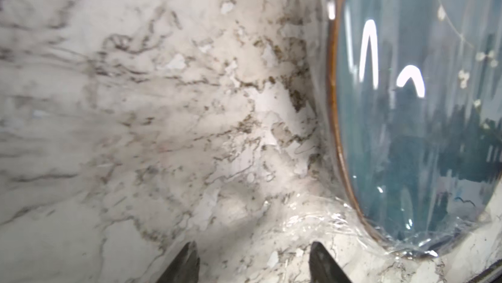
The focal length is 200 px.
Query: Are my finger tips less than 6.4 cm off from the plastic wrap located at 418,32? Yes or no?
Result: no
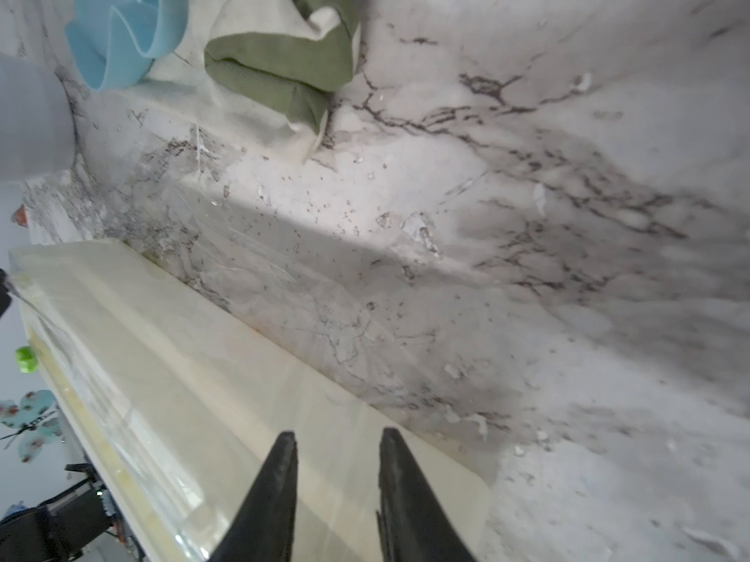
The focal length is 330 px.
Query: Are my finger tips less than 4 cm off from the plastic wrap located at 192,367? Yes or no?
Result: no
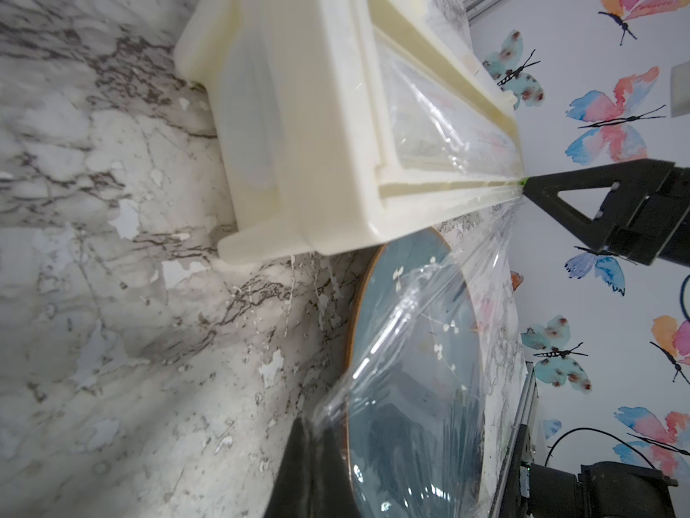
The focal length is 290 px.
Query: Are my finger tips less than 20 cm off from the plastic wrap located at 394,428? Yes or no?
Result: yes
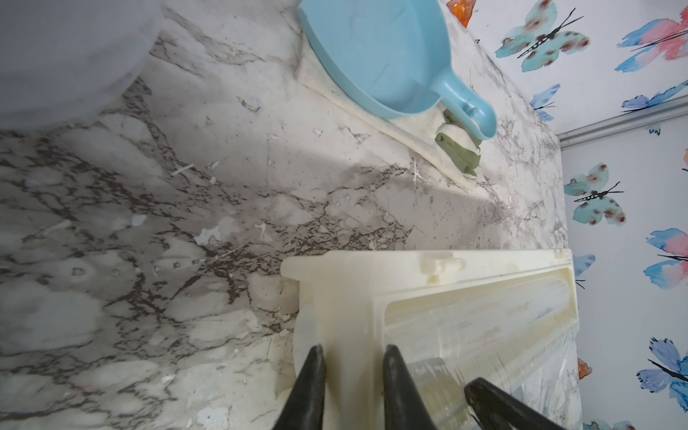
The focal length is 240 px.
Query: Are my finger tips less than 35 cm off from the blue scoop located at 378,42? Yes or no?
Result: yes
